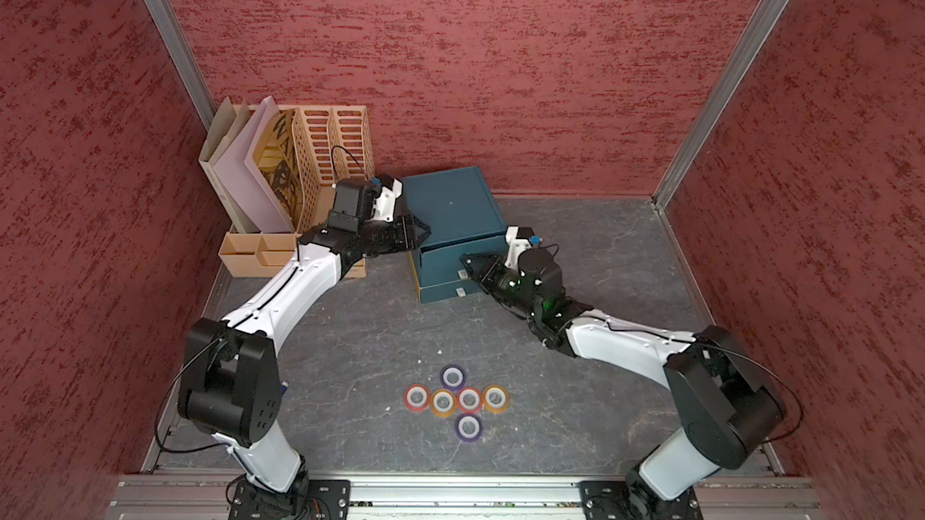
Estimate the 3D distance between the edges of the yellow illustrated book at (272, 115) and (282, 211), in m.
0.224
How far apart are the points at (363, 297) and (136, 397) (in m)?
0.471
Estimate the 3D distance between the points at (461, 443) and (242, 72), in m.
0.919
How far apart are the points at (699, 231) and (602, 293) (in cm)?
31.9
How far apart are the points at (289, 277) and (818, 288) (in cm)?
88.9
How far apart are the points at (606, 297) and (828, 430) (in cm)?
43.9
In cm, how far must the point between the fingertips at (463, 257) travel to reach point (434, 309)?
19.0
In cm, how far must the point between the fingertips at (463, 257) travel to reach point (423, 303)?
19.3
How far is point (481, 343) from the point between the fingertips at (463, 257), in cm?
21.4
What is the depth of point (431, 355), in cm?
93.7
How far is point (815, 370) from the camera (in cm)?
77.0
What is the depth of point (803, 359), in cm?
79.0
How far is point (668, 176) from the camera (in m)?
1.193
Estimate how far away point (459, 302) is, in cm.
101.3
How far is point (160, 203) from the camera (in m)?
0.882
